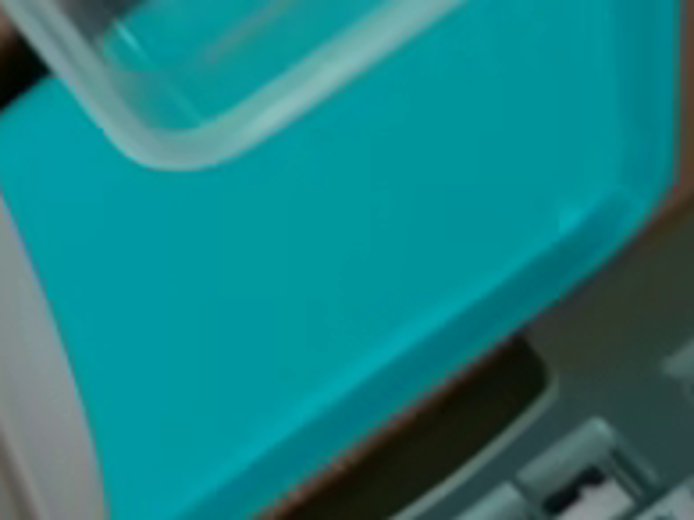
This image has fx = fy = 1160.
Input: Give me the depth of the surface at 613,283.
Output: 23.7 inches
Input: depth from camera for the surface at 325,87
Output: 6.9 inches
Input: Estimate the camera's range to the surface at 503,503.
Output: 22.9 inches
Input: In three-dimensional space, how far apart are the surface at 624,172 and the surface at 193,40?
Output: 10.6 inches
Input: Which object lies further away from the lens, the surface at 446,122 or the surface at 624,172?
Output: the surface at 624,172
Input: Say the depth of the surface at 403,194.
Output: 16.9 inches
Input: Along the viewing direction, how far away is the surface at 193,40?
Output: 11.8 inches
